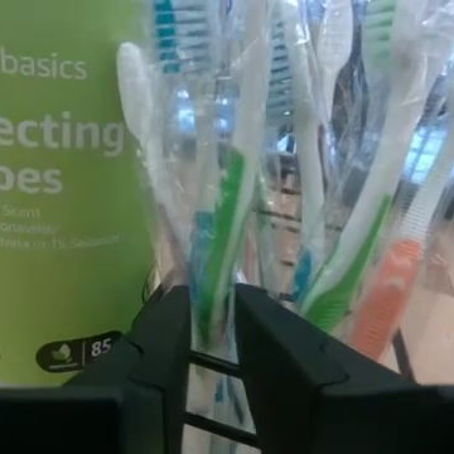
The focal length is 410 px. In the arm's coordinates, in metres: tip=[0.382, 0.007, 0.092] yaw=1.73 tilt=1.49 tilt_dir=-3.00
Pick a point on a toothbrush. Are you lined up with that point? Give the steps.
Toothbrush: at (331, 289)
Going straight down, the gripper lands at: (215, 302)
Gap right in the picture ≈ 0.025 m
Gap up in the picture ≈ -0.009 m, after correcting for the viewing angle (in raw pixels, the point is above the landing spot)
Picture right, in the arm's axes = (cos(yaw), sin(yaw)) = (cos(1.73), sin(1.73)) = (-0.159, 0.987)
Picture up, in the arm's axes = (-sin(yaw), cos(yaw)) = (-0.987, -0.159)
Move = gap right × picture right + gap up × picture up = 0.025 × (-0.159, 0.987) + (-0.009) × (-0.987, -0.159) = (0.005, 0.026) m
Goal = tip + move = (0.382, 0.007) + (0.005, 0.026) = (0.387, 0.033) m
Length of the move = √(0.005² + 0.026²) = 0.026 m
Lined up (within 0.02 m)? 0.026 ≥ 0.02, so no
